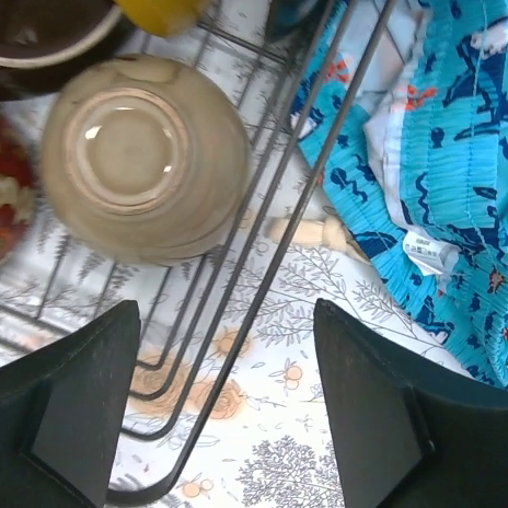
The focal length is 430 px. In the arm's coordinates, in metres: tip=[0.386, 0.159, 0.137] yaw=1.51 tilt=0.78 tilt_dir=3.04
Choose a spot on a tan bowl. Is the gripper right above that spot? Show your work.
Tan bowl: at (146, 145)
Going straight down, the gripper lands at: (222, 267)
Offset right in the image: about -0.033 m
Offset up in the image: about 0.062 m
Image right, in the arm's axes = (cos(yaw), sin(yaw)) = (cos(1.51), sin(1.51)) = (0.061, 0.998)
Image up, in the arm's axes = (-sin(yaw), cos(yaw)) = (-0.998, 0.061)
Move = offset right * image right + offset up * image up = -0.033 * (0.061, 0.998) + 0.062 * (-0.998, 0.061) = (-0.064, -0.029) m
Target = tip + move = (0.386, 0.159) + (-0.064, -0.029) = (0.322, 0.130) m
Length of the move = sqrt((-0.064)^2 + (-0.029)^2) = 0.070 m
Lined up (within 0.02 m)? 0.070 >= 0.02, so no
